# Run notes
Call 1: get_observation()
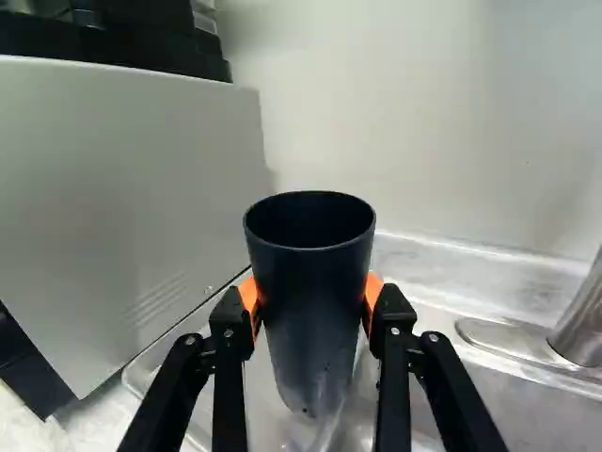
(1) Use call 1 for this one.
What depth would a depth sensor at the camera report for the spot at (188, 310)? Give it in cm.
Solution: About 31.9 cm.
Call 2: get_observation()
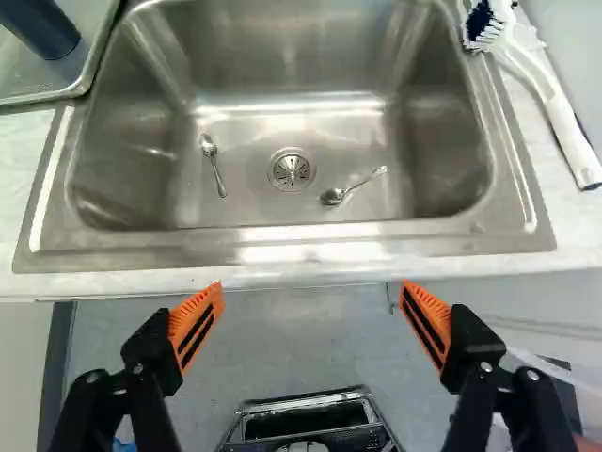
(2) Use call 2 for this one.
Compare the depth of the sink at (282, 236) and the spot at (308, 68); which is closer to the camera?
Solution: The sink at (282, 236).
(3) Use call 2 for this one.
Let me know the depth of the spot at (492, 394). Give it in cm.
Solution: About 9.2 cm.
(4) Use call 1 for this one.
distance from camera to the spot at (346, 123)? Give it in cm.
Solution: About 38.8 cm.
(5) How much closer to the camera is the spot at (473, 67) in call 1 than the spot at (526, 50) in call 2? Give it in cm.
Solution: 12.0 cm.
